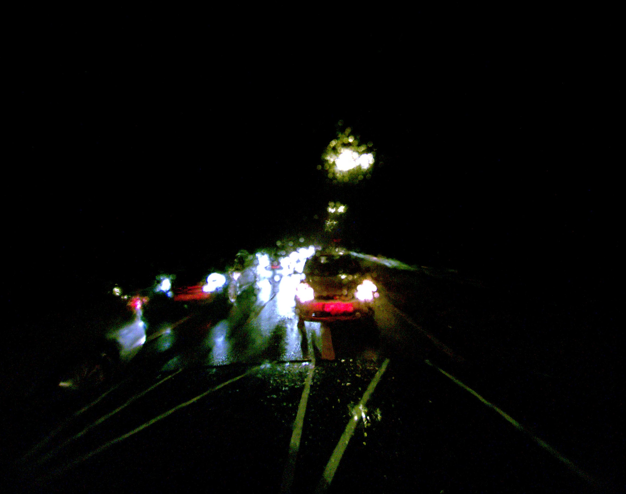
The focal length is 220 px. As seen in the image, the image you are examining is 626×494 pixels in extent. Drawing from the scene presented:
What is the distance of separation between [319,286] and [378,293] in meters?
3.83

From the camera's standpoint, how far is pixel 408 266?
9657 millimetres

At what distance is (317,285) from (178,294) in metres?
3.67

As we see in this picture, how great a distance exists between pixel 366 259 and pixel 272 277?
736 cm

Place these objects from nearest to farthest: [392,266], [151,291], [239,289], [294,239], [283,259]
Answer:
[151,291] → [239,289] → [392,266] → [283,259] → [294,239]

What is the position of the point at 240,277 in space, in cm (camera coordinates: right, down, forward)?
(-240, 92, 719)

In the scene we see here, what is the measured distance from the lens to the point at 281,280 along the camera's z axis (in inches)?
451

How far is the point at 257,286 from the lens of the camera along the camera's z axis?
9.01m

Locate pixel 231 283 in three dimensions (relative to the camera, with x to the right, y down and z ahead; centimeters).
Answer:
(-248, 103, 656)

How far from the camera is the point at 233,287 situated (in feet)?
21.8

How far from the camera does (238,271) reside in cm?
706

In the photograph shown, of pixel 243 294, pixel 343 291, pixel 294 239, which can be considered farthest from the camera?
pixel 294 239

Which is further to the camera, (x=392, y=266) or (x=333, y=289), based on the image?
(x=392, y=266)

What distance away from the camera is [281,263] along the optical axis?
44.9 feet

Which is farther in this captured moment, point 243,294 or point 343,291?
point 243,294

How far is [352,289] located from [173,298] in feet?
14.6

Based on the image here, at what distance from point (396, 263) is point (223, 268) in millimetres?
7555

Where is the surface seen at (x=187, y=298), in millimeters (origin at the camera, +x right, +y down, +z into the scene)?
(-3195, 1231, 5551)

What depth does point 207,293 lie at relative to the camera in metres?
5.73

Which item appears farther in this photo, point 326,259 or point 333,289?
point 326,259

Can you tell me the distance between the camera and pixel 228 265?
8.92 m

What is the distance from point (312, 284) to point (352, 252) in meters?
20.4

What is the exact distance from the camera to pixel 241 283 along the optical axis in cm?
729
